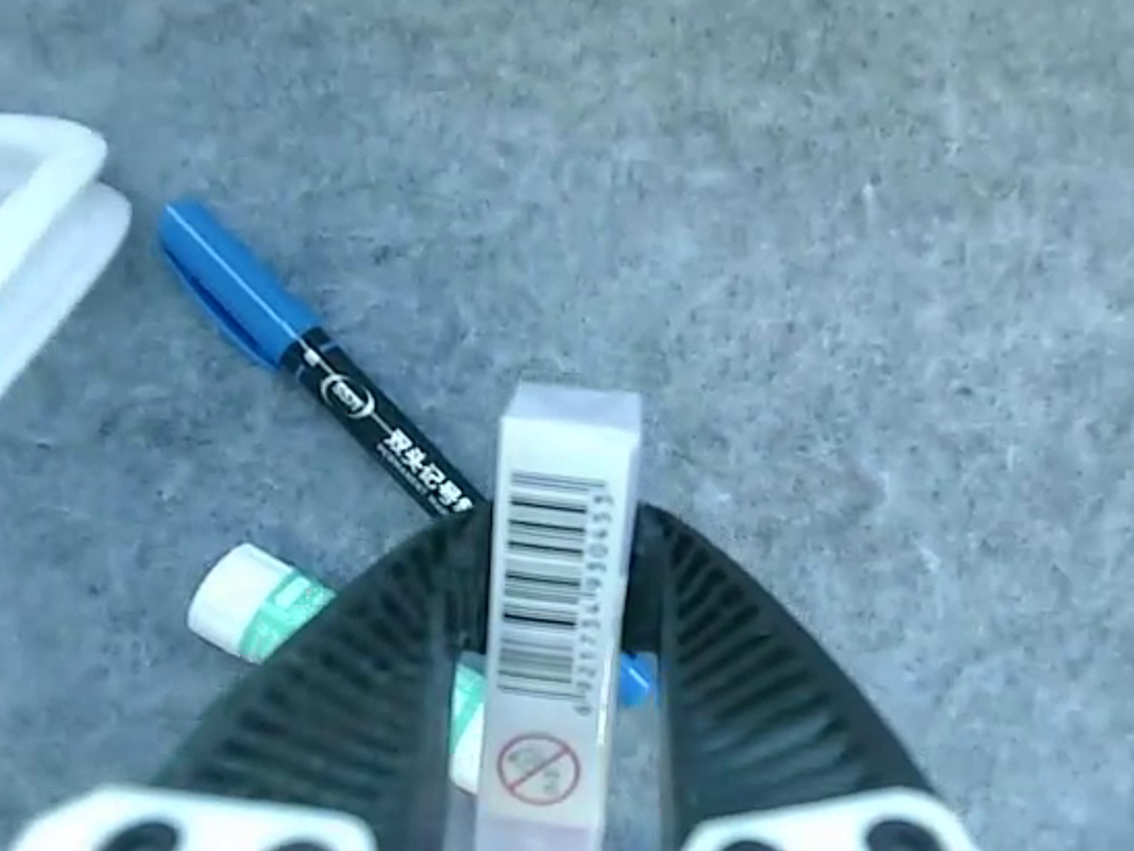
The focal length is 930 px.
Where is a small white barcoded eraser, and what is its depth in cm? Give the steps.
Position in the image: (551, 584)
Edges: (489, 617), (621, 625)
Apparent size = sqrt((621 - 489)**2 + (625 - 617)**2) = 132 px
True size ~ 1.7 cm
Depth = focal length * true size / apparent size = 930 * 1.7 / 132 = 12.0 cm
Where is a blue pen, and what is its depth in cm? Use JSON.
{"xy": [309, 379], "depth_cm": 19.0}
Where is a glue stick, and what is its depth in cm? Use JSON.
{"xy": [259, 601], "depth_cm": 18.5}
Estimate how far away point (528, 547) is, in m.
0.12
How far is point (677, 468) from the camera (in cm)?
19.0
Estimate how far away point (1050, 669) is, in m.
0.18
